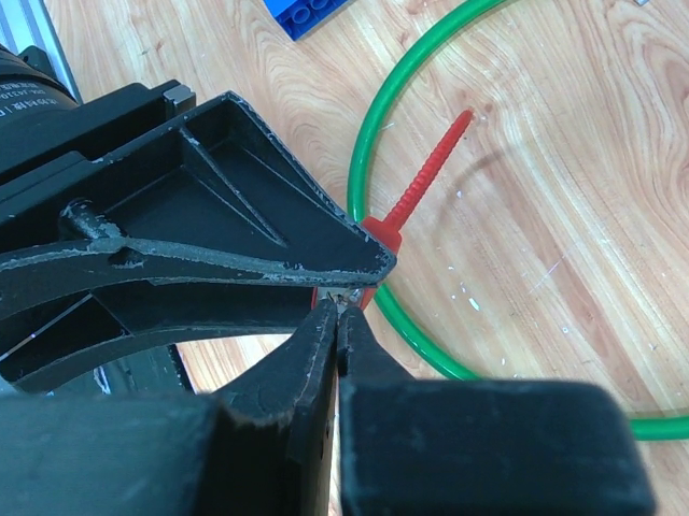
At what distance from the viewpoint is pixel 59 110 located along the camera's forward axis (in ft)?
0.495

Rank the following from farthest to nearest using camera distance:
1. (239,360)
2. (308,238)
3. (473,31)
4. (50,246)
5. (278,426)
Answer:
(239,360), (473,31), (308,238), (50,246), (278,426)

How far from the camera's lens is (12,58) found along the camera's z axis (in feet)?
0.539

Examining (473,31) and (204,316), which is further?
(473,31)

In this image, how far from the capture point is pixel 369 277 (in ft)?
0.492

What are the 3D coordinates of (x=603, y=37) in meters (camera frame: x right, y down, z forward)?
(0.157, -0.134, 0.272)

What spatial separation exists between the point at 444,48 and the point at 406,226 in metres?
0.121

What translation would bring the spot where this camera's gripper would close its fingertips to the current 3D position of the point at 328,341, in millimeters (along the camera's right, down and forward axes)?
(-2, 3, -40)

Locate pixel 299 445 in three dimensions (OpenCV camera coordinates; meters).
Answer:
(-0.006, 0.025, 0.062)

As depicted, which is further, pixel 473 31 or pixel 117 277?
pixel 473 31

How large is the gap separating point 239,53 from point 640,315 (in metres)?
0.329

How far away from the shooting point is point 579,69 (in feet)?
0.903

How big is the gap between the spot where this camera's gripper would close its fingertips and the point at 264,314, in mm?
40

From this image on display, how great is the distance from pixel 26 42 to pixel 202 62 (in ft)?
0.663

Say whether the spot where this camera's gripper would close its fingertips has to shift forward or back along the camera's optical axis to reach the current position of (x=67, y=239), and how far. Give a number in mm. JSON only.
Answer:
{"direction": "back", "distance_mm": 23}

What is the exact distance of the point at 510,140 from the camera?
28.5cm

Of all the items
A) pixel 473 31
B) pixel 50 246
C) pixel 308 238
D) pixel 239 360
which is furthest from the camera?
pixel 239 360

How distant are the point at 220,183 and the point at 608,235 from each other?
0.226 metres

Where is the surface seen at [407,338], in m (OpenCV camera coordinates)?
(0.040, 0.050, 0.289)

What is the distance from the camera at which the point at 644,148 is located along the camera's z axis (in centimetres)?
26.0

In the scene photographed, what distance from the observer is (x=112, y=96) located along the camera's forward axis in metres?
0.147

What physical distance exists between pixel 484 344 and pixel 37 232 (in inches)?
9.39

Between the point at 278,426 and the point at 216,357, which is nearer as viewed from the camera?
the point at 278,426

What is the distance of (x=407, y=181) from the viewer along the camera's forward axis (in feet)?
1.002

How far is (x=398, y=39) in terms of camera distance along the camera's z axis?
1.034 ft

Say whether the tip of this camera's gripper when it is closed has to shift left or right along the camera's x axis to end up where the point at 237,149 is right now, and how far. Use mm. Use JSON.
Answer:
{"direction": "left", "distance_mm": 36}
